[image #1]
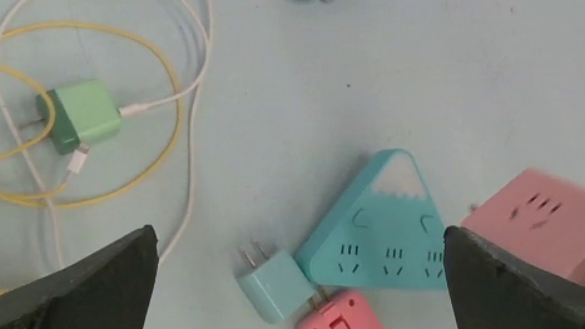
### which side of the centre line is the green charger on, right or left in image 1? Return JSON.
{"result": "left"}

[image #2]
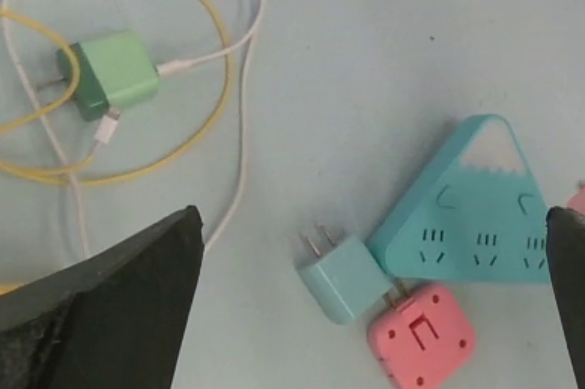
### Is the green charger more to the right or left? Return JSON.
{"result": "left"}

